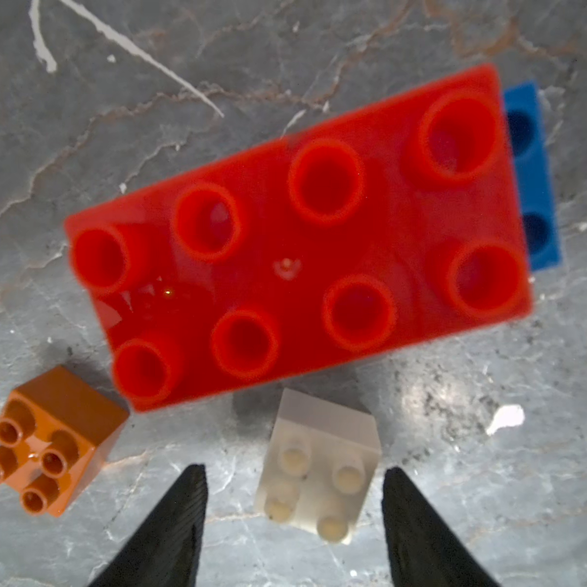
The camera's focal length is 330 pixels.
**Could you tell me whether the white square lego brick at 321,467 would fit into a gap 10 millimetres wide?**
No.

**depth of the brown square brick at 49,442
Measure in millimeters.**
103

